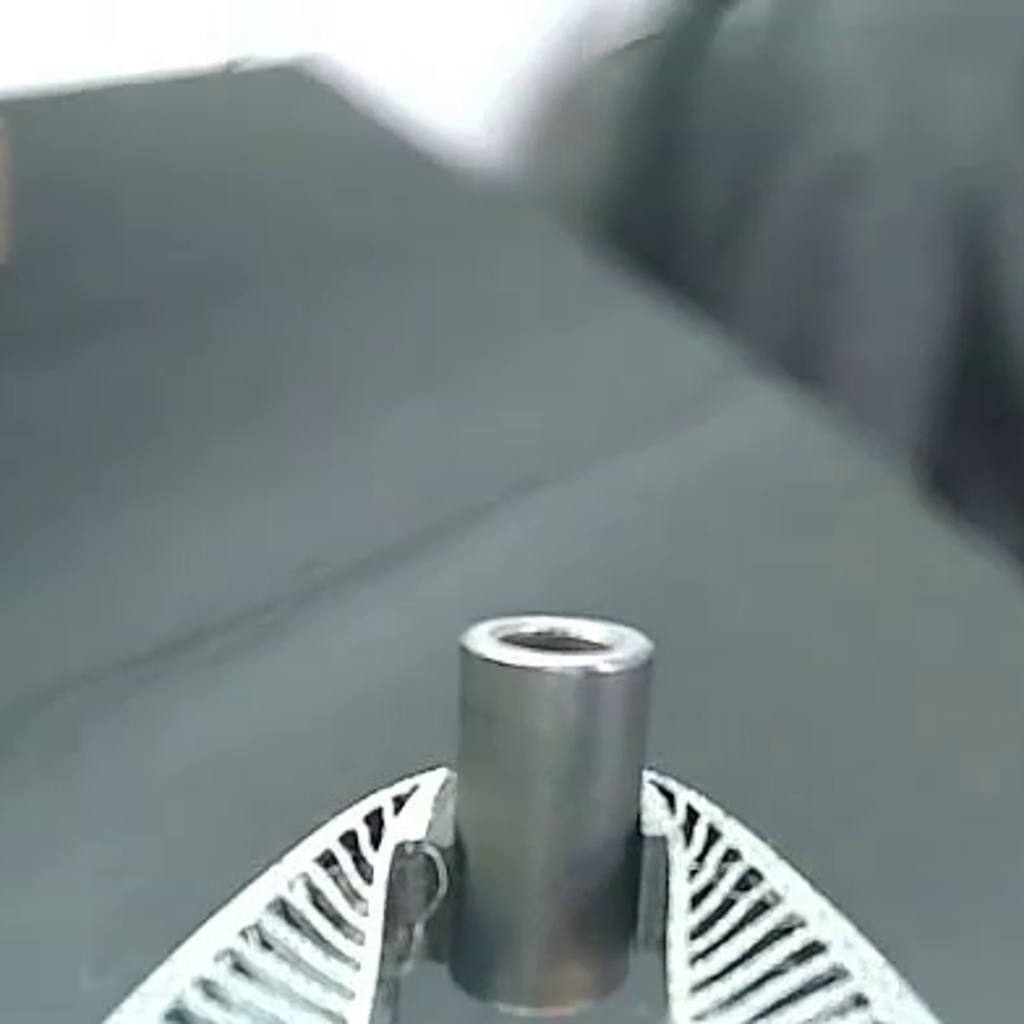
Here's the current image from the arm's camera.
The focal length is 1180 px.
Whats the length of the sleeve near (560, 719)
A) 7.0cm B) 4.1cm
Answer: B
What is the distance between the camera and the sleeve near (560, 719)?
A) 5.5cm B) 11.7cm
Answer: B
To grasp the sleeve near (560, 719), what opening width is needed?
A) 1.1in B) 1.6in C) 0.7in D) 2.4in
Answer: C
